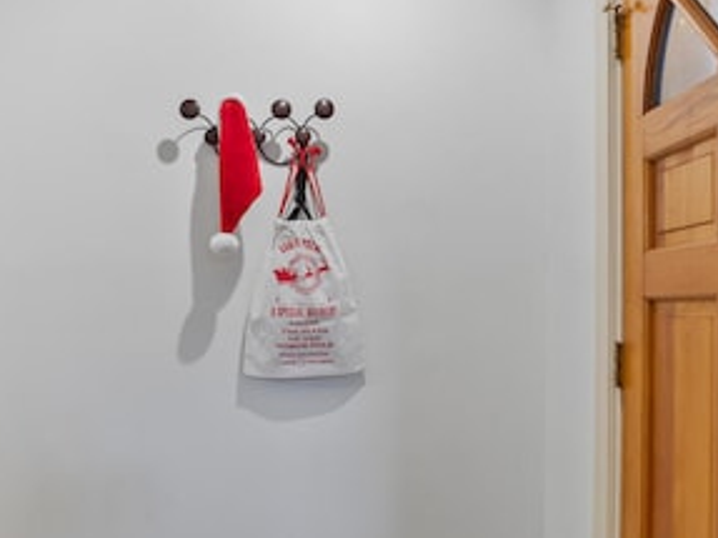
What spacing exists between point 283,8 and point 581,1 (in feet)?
2.67

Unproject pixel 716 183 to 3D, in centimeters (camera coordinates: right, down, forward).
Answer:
(64, -15, 157)

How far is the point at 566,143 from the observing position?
2319mm

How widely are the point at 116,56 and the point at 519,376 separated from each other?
146 centimetres

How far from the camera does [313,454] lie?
2.42m

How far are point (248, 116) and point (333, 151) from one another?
0.26 m

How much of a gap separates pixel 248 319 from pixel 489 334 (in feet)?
2.26

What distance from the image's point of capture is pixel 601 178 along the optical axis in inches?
80.7

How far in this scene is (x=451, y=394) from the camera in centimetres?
246

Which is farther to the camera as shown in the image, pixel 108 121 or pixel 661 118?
pixel 108 121

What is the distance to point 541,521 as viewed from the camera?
2452 mm

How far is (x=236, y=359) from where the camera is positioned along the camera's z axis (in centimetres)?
242

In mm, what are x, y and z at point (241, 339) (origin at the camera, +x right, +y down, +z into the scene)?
(-334, 200, 2424)

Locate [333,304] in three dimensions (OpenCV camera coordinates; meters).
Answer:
(-0.07, 0.10, 2.40)

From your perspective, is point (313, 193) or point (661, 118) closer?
point (661, 118)

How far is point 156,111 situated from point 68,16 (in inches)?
14.0

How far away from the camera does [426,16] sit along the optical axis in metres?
2.50

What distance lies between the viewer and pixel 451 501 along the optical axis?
2440mm

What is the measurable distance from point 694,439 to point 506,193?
103 cm

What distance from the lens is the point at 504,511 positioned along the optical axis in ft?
8.05

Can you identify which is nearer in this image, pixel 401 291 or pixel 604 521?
pixel 604 521
